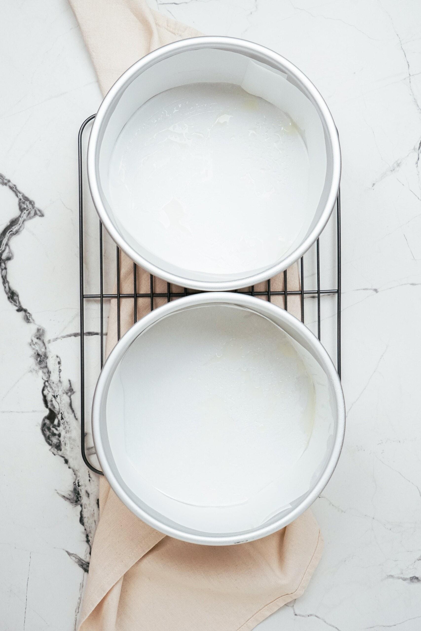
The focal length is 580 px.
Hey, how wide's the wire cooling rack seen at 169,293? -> 22.7 cm
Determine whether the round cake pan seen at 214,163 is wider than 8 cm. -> yep
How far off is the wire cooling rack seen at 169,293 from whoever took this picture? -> 49.0 cm
